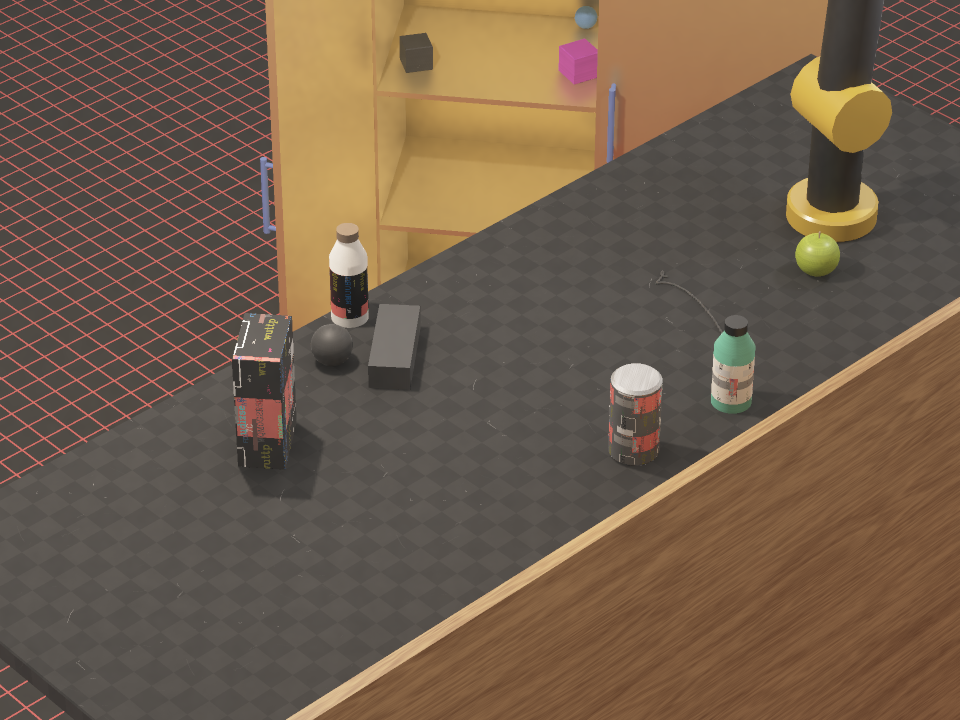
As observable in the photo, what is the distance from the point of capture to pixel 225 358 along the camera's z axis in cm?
551.8

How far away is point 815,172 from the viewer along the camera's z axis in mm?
4300

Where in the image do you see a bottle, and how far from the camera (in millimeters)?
[733,367], 3964 millimeters

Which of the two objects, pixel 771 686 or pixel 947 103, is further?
pixel 947 103

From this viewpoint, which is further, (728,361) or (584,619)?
(728,361)

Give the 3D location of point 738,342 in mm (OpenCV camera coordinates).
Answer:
(336, -23, 3952)

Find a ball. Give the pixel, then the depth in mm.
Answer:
(331,345), 4052 mm

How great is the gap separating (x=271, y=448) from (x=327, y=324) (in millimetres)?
253

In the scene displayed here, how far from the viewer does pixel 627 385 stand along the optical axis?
3857mm

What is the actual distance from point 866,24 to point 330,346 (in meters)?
0.853

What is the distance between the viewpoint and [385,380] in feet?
13.263

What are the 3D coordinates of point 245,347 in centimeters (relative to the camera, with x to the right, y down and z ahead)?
(-29.5, -1.6, 383.3)

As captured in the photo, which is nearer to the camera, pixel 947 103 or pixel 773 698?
pixel 773 698

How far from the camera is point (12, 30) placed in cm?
643.5

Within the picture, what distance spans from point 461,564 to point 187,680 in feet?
1.264

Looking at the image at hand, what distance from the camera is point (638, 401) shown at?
151.69 inches

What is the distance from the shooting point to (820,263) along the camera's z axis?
4.223 meters

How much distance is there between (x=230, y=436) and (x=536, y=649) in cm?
61.4

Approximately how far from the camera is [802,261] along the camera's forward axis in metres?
4.233
